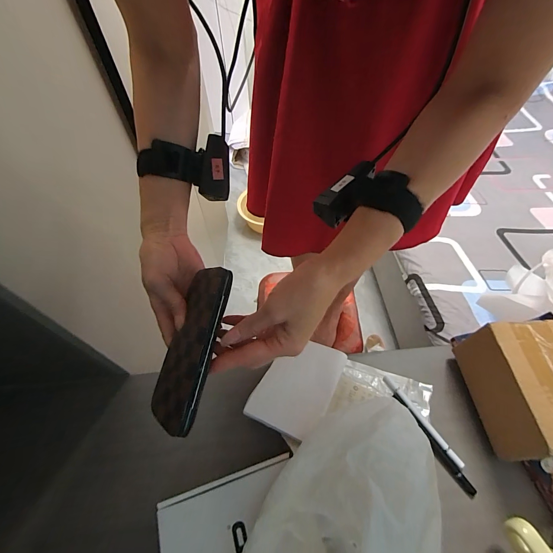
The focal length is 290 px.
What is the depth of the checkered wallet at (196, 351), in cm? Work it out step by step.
Edge pixels: (217, 267), (169, 435)
Physical size parallel to the image plane: about 17.1 cm
Size in the image = sqrt((217 - 169)^2 + (435 - 267)^2) = 175 px
Depth = focal length * physical size / size in the image = 290 * 17.1 / 175 = 28.3 cm
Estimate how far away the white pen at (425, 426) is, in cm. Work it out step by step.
Edge pixels: (382, 378), (462, 475)
Physical size parallel to the image plane: about 17.9 cm
Size in the image = sqrt((462 - 382)^2 + (475 - 378)^2) = 126 px
Depth = focal length * physical size / size in the image = 290 * 17.9 / 126 = 41.2 cm
